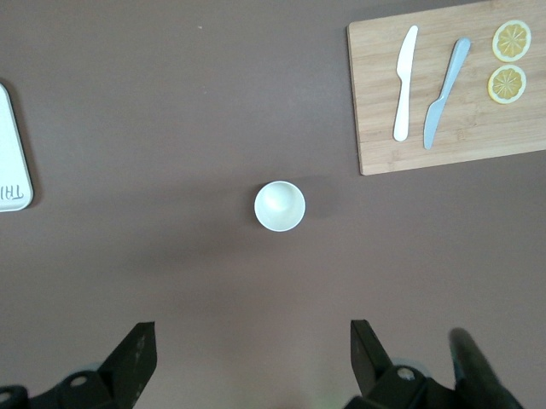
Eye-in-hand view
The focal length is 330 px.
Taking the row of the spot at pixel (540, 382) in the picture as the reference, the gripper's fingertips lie above it.
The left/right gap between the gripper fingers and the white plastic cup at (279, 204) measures 2.2 centimetres to the right.
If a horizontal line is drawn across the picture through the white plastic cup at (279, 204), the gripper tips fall below it.
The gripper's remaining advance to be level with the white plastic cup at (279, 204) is 41.0 centimetres.
